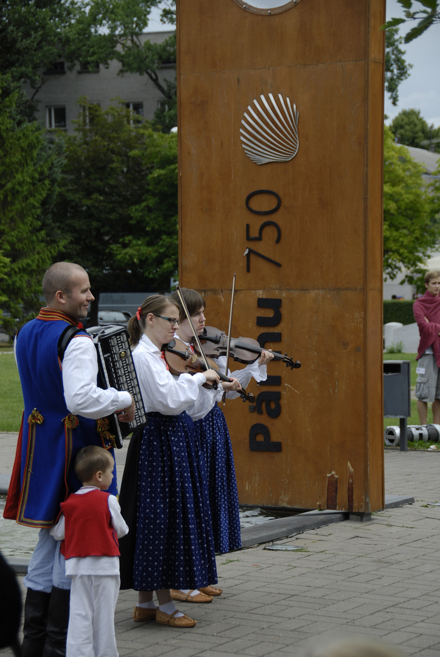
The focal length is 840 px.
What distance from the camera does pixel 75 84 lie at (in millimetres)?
52281

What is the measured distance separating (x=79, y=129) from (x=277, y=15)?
35261 mm

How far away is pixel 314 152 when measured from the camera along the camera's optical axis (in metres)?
7.09

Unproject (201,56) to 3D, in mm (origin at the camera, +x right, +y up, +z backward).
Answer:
(-168, 2424, -7504)

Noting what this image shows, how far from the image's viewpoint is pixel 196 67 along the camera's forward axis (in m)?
7.52

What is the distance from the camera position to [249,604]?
491cm

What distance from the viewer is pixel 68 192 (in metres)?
40.9

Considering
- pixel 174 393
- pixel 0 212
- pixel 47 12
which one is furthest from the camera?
pixel 47 12

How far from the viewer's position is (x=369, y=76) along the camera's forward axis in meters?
6.84

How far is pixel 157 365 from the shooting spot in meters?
4.42

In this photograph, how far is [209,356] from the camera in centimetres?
561

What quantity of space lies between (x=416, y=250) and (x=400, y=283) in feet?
5.12

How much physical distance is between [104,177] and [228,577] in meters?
37.0

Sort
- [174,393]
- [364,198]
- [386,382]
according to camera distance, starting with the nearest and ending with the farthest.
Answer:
1. [174,393]
2. [364,198]
3. [386,382]

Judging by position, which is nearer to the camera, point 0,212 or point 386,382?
point 386,382

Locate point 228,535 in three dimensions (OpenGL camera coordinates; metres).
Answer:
(0.05, -1.26, -5.14)

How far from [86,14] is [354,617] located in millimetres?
48369

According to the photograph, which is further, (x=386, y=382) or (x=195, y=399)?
(x=386, y=382)

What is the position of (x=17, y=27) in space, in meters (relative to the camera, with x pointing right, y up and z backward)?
(-10.28, 15.30, -42.78)

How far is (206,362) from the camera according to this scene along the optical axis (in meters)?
4.97

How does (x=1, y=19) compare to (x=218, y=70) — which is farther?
(x=1, y=19)

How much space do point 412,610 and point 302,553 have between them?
1.45 meters

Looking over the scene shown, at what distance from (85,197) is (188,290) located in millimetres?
37128
